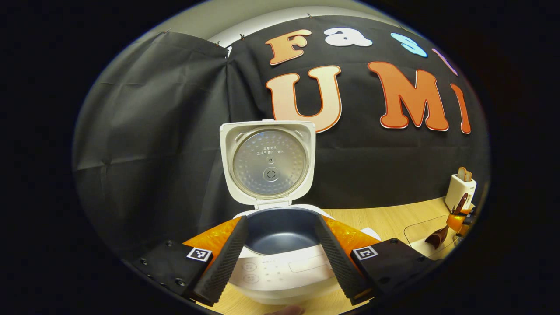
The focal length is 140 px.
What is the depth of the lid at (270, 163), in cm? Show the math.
Physical size ≈ 23.1 cm
Edges: (223, 166), (314, 161)
Size in pixels = sqrt((314 - 223)^2 + (166 - 161)^2) = 91 px
Depth = focal length * physical size / size in pixels = 140 * 23.1 / 91 = 35.5 cm
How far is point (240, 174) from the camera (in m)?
0.334
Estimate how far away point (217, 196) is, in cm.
58.6
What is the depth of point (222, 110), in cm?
68.8
